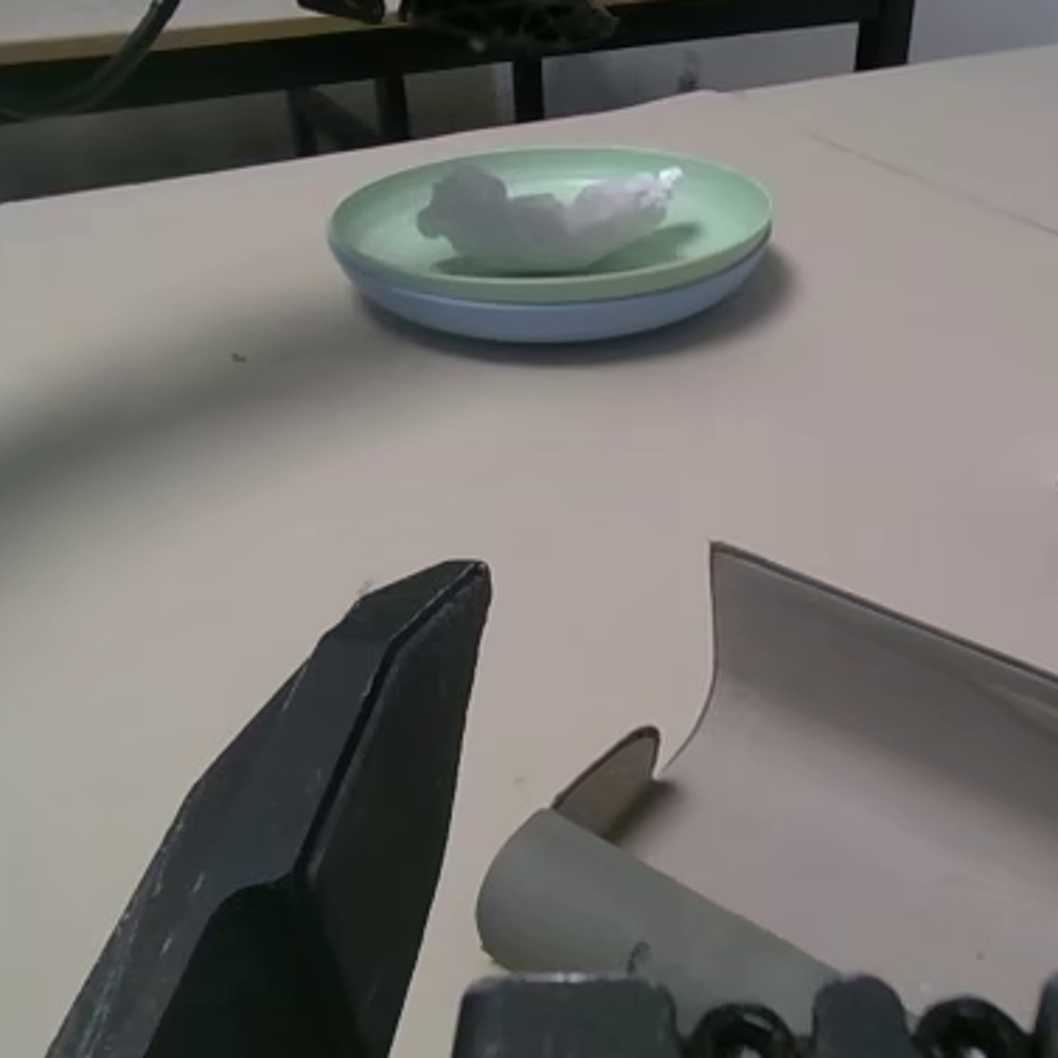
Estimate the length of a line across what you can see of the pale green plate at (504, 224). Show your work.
Physical size ~ 18.6 cm
Edge pixels: (329, 224), (770, 224)
Size in pixels = 770 - 329 = 441 px
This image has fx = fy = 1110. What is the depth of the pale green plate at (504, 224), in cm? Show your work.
Depth = focal length * physical size / size in pixels = 1110 * 18.6 / 441 = 46.8 cm
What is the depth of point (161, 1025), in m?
0.07
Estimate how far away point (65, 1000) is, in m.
0.20
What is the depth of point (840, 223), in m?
0.56
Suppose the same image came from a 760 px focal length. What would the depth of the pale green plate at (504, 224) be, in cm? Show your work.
Depth = focal length * physical size / size in pixels = 760 * 18.6 / 441 = 32.1 cm
